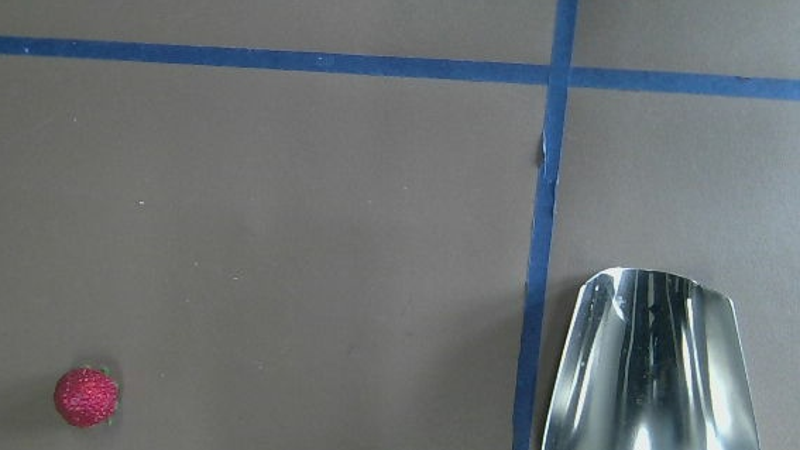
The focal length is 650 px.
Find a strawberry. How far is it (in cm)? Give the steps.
Location: (86, 394)
Endpoints: (86, 367), (86, 426)
Size in the image = 426 - 367 = 59 px
Real size ≈ 3.1 cm
Distance = focal length · real size / size in the image = 650 · 3.1 / 59 = 34.2 cm
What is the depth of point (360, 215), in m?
0.34
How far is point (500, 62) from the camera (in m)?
0.33
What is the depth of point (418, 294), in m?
0.34
